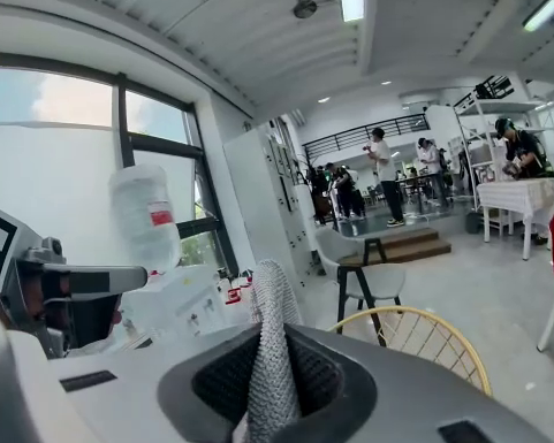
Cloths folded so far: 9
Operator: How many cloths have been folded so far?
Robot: So far, 9 cloths have been folded.
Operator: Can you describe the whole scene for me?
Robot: This is a bright, white-walled room with large windows on the left, where a big clear water bottle stands. A grey cloth is held up close to the camera, with a chair and a yellow rounded frame behind it. Further back, several people are standing on a raised area reached by brown steps, and someone in dark clothes is at a table on the right.
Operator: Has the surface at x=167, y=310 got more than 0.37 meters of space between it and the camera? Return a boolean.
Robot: true
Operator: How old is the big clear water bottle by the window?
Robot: I can't tell the bottle's age from a photo.
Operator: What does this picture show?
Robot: It shows a wide view of a bright indoor space with a grey cloth held near the camera and several people standing in the background.
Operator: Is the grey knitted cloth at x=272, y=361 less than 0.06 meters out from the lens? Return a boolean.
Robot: false
